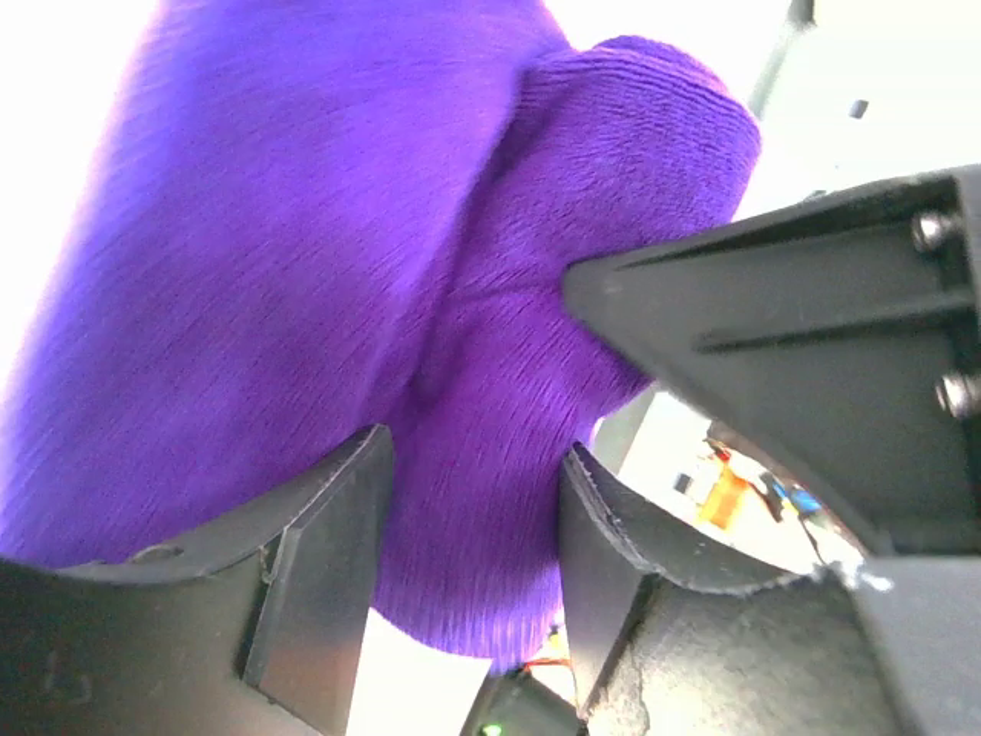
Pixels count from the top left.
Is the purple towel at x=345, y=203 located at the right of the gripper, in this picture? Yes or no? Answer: no
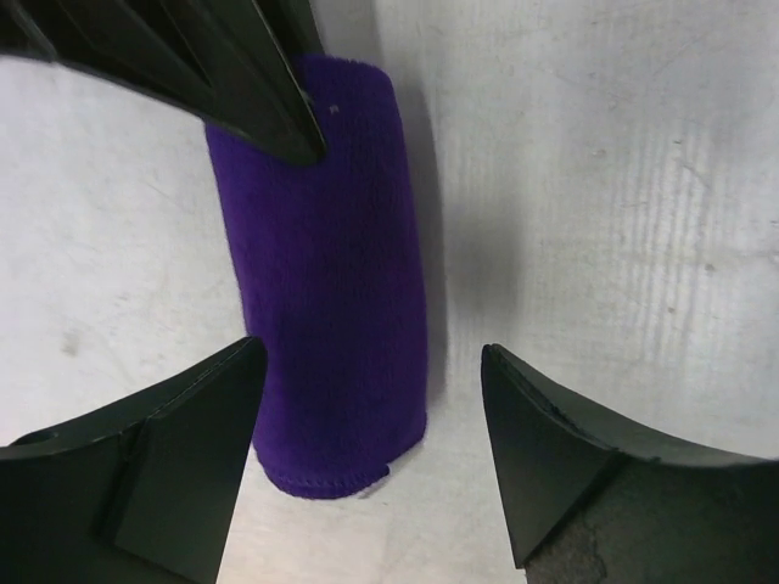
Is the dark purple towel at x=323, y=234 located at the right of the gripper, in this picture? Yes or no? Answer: no
